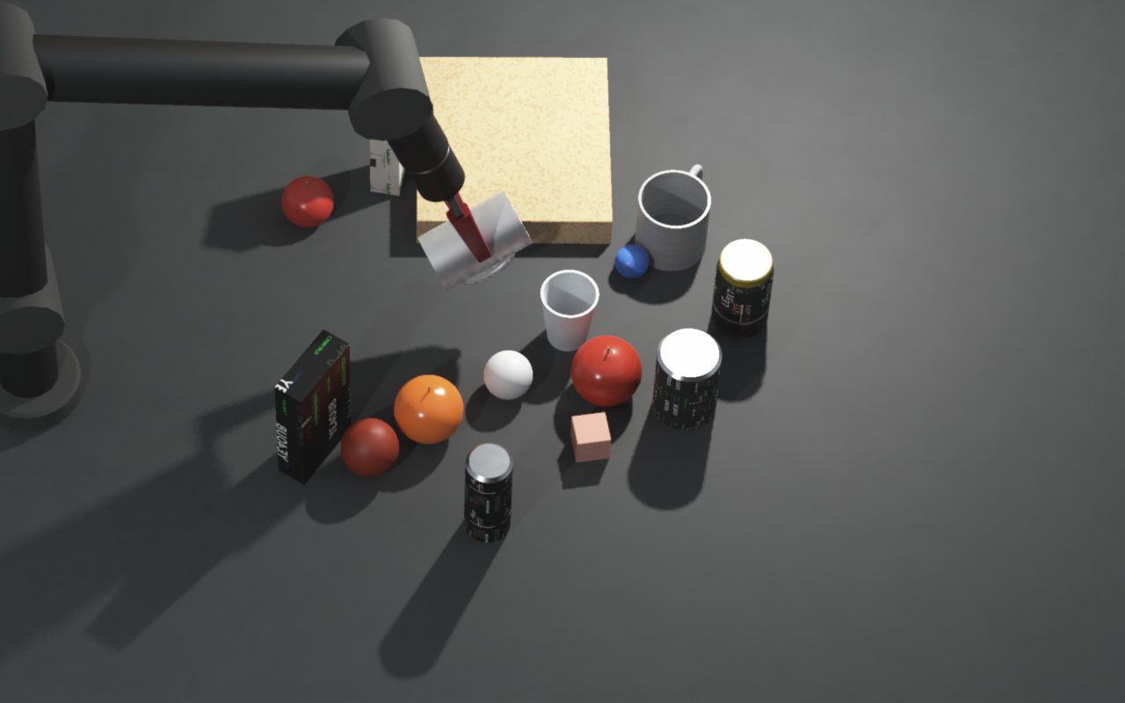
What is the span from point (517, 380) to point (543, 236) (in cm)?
23.3

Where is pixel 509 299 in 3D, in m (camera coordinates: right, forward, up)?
(-0.063, 4.686, 0.062)

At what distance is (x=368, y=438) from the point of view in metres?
4.490

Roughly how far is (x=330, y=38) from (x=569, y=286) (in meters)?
0.508

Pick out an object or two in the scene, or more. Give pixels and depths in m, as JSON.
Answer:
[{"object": "block", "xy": [591, 437], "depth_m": 4.534}]

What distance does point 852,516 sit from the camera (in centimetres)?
453.1

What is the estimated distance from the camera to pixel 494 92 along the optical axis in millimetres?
4802

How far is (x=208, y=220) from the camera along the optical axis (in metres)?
4.737

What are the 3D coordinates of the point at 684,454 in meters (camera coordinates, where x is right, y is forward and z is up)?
(0.140, 4.571, -0.119)

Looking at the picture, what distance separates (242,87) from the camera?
4.196 m

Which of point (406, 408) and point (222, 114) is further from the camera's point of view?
point (222, 114)

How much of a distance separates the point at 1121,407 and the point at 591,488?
2.072ft

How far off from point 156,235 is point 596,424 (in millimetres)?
594

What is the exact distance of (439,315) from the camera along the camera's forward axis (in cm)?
466.9

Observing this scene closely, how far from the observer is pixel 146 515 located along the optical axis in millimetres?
4500

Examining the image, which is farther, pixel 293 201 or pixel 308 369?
pixel 293 201

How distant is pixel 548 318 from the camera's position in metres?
4.597
